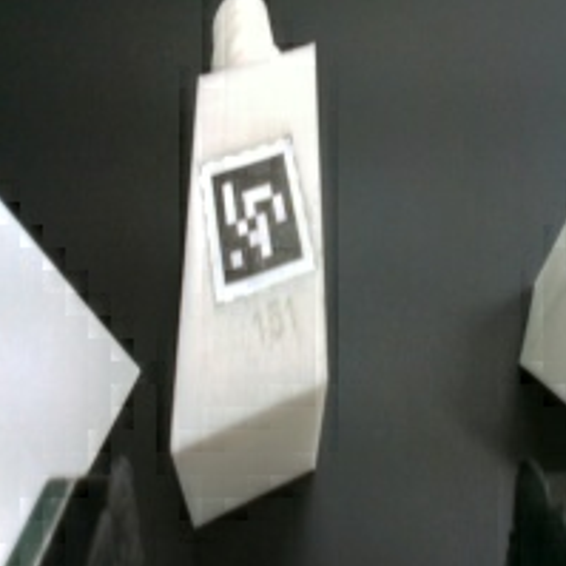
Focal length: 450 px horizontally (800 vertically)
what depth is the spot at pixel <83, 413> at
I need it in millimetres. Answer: In this image, the depth of the spot at pixel <83, 413> is roughly 136 mm.
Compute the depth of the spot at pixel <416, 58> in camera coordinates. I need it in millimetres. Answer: From the viewpoint of this photo, the spot at pixel <416, 58> is 185 mm away.
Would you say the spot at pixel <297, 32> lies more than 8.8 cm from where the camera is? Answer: Yes
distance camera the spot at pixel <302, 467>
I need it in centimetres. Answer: The range from the camera to the spot at pixel <302, 467> is 12.7 cm.
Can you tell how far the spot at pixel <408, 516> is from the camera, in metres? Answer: Looking through the camera, the spot at pixel <408, 516> is about 0.128 m away.
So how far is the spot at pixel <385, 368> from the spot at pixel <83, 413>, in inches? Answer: The Euclidean distance from the spot at pixel <385, 368> to the spot at pixel <83, 413> measures 3.6 in.
